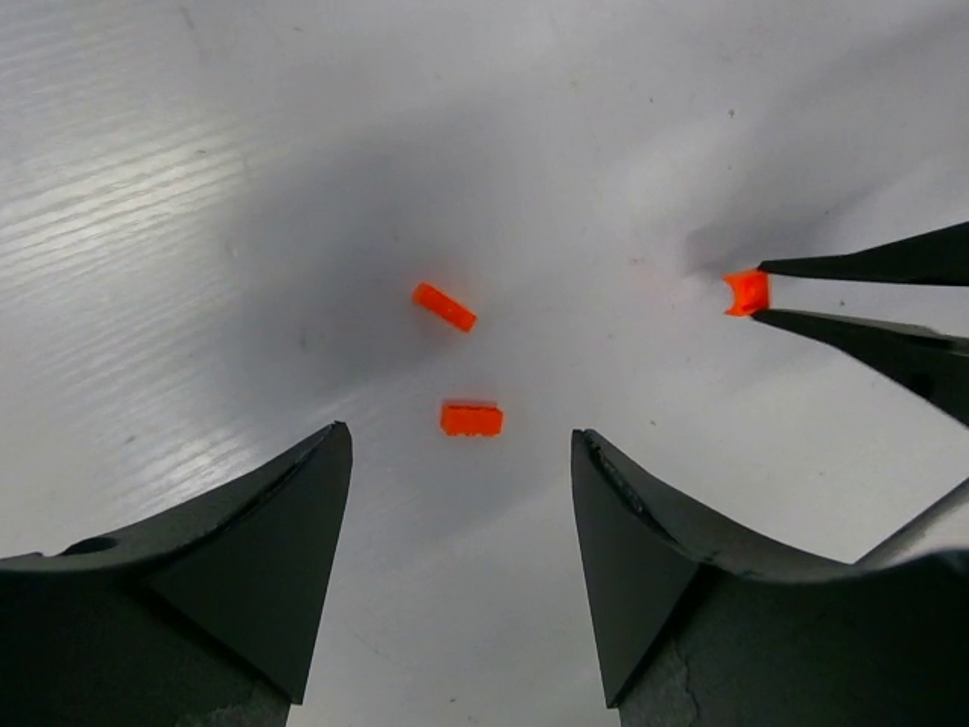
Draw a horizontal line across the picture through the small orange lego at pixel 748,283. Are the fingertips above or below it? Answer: below
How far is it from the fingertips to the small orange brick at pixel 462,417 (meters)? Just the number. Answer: 0.090
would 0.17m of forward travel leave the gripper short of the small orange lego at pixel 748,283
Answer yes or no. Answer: no
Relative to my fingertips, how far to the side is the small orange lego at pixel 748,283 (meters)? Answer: 0.111 right
